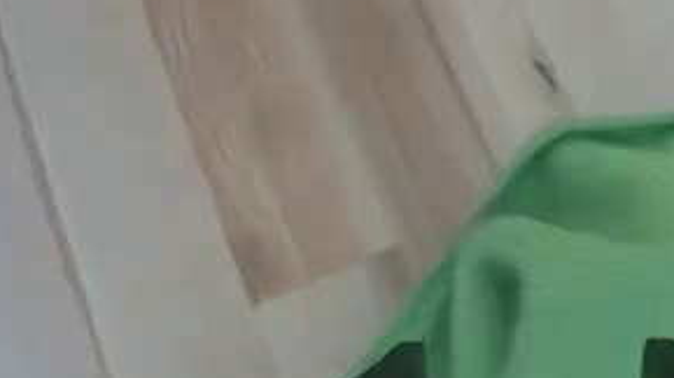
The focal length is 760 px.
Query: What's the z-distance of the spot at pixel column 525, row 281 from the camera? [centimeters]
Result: Estimated at 19.1 cm.
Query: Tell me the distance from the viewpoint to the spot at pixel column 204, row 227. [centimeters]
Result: The depth is 22.7 cm.
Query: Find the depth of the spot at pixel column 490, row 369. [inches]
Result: It's roughly 7.4 in from the lens.
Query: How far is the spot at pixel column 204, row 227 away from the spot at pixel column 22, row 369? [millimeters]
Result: approx 65 mm
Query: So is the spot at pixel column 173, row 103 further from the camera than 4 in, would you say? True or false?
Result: True.
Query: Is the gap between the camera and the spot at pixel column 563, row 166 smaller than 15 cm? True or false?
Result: False.
